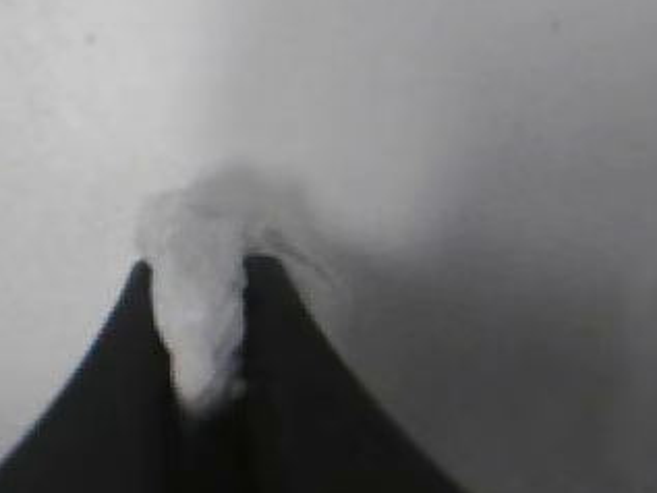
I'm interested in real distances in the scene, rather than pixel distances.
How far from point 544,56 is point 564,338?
0.115ft

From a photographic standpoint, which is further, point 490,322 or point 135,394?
point 490,322

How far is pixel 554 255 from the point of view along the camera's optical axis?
13.0cm

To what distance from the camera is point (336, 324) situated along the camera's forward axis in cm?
13.1

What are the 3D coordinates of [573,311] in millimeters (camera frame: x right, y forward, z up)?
(30, 132, -8)

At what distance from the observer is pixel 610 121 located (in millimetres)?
126

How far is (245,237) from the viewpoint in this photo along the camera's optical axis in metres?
0.127

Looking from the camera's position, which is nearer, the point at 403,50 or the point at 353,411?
the point at 353,411

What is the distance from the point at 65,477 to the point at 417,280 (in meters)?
0.063

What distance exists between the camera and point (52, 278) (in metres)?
0.128

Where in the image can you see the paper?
[206,276]

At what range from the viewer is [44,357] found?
0.428 ft

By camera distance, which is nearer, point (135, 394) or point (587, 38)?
point (135, 394)

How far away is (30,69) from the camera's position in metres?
0.123

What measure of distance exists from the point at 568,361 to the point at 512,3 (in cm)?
4.5

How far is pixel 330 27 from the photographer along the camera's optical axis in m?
0.123

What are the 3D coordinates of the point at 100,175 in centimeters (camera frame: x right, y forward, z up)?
(-2.9, 12.6, 0.9)

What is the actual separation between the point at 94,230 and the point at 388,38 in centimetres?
4.4
